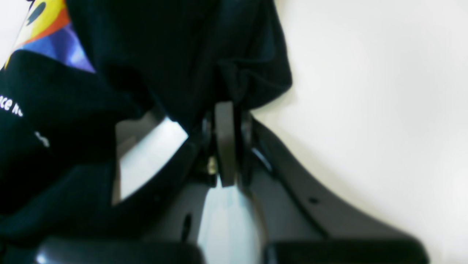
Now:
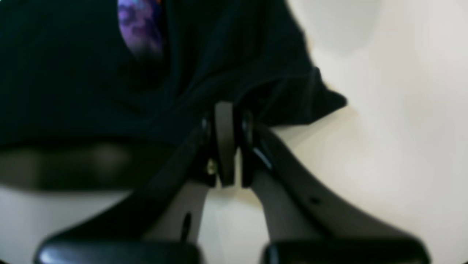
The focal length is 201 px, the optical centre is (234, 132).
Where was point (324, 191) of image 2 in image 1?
on the gripper
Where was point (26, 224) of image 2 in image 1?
out of view
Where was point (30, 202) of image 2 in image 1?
out of view
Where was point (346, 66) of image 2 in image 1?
out of view
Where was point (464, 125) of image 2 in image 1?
out of view
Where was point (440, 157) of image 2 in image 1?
out of view
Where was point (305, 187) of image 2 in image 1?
on the gripper
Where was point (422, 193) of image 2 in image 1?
out of view
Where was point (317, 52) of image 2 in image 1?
out of view
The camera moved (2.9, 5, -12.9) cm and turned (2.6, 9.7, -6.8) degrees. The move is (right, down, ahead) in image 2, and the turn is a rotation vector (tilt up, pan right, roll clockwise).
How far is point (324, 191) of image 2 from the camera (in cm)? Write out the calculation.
Match in image 1: it moves with the camera, so can't triangulate
Depth ≈ 6.1 cm
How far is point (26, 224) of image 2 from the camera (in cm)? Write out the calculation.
Match in image 1: out of view, so can't triangulate
Depth ≈ 19.0 cm
